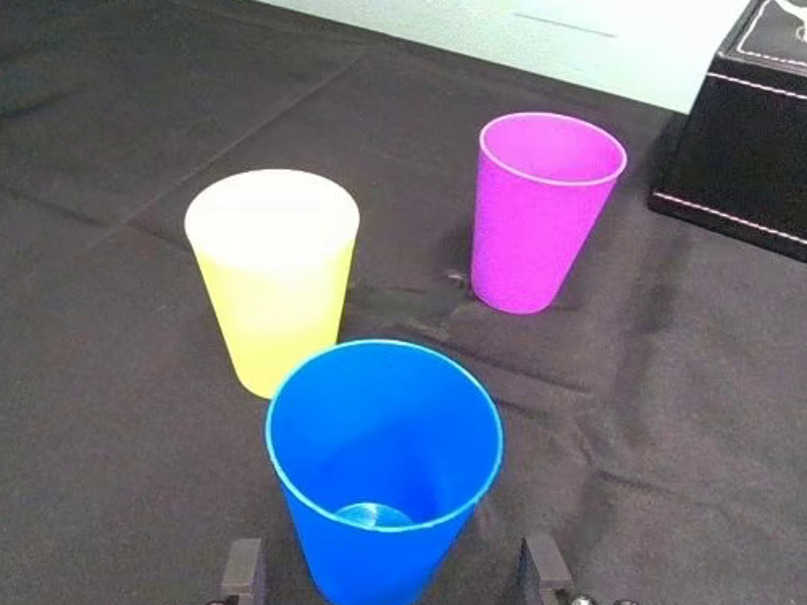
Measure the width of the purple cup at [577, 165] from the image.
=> 5cm
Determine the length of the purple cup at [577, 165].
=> 9cm
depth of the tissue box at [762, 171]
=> 34cm
